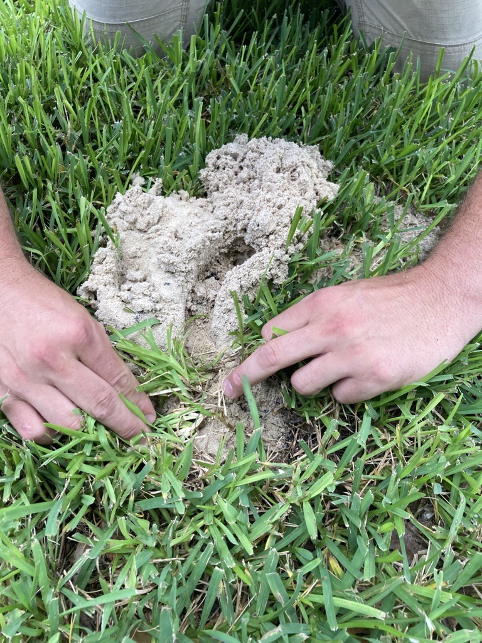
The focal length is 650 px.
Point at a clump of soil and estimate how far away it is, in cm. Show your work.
Position in the image: (209, 256)
Edge pixels: (196, 441), (263, 140)
Apparent span = sqrt((263 - 196)^2 + (441 - 140)^2) = 308 px
Actual span: about 22.0 cm
Depth = focal length * actual span / apparent span = 650 * 22.0 / 308 = 46.4 cm
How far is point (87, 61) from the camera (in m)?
0.561
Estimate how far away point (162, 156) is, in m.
0.499
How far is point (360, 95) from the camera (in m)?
0.544
